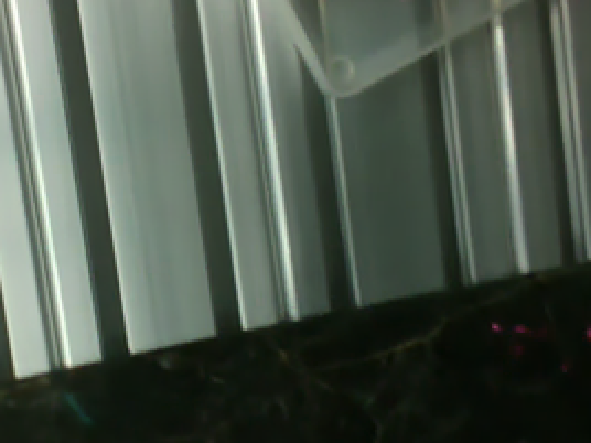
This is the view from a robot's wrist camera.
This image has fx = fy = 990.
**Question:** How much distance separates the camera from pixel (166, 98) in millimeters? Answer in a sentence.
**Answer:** Pixel (166, 98) sits 327mm from the camera.

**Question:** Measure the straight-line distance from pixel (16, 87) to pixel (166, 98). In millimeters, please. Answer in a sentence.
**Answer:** Measured point to point, pixel (16, 87) and pixel (166, 98) are 50mm apart.

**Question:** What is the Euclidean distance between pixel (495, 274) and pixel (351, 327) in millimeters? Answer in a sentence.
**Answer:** From pixel (495, 274) to pixel (351, 327) it is 52mm.

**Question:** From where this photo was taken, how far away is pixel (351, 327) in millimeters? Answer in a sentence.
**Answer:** The range from the camera to pixel (351, 327) is 344mm.

